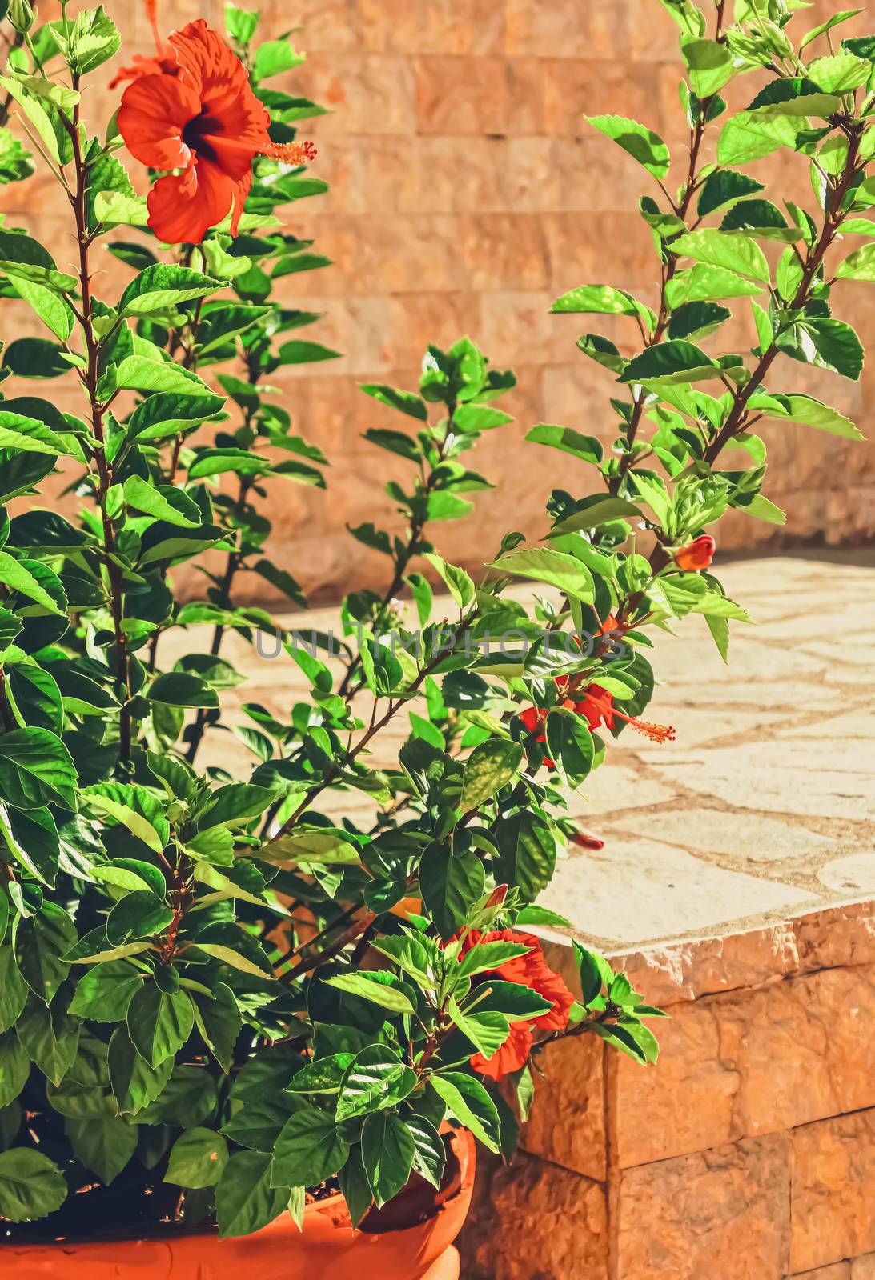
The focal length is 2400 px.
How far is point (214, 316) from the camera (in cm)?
160.9
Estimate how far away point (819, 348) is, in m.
1.37
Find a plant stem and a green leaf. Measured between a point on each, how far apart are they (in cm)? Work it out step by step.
Plant stem: at (99, 434), depth ≈ 134.5 cm
Green leaf: at (550, 571), depth ≈ 137.5 cm
Offset in the image plane ≈ 26.5 cm
Depth offset = 137.5 - 134.5 = 3.0 cm
Distance = √(offset in the image plane² + depth offset²) = √(26.5² + 3.0²) = 26.7 cm
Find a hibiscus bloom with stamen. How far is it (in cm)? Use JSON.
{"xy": [198, 134], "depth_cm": 130.2}
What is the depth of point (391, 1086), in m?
1.37
